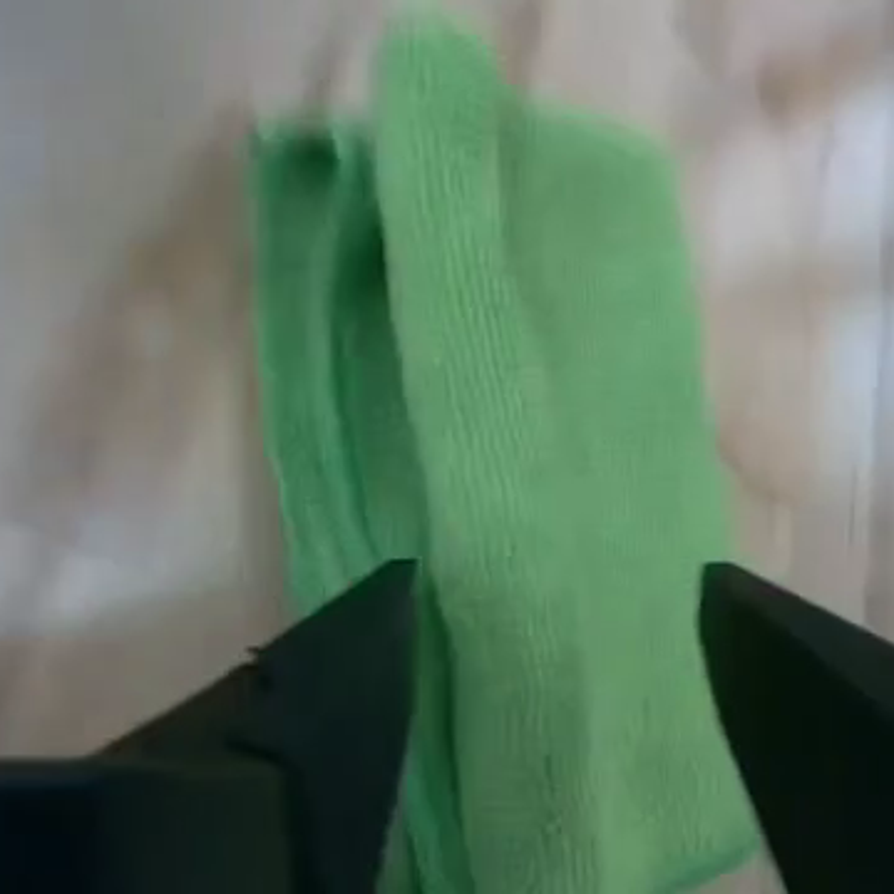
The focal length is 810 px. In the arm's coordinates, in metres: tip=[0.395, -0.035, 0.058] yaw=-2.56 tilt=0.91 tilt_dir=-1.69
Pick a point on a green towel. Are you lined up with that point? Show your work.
Green towel: at (532, 448)
Spot straight below the gripper: (509, 602)
Offset right in the image ≈ 0.002 m
Offset up in the image ≈ 0.024 m
Image right, in the arm's axes = (cos(yaw), sin(yaw)) = (cos(-2.56), sin(-2.56)) = (-0.836, -0.549)
Image up, in the arm's axes = (-sin(yaw), cos(yaw)) = (0.549, -0.836)
Move = offset right * image right + offset up * image up = 0.002 * (-0.836, -0.549) + 0.024 * (0.549, -0.836) = (0.012, -0.021) m
Target = tip + move = (0.395, -0.035) + (0.012, -0.021) = (0.407, -0.056) m
Length of the move = sqrt(0.012^2 + (-0.021)^2) = 0.024 m
Lined up (within 0.02 m)? 0.024 >= 0.02, so no
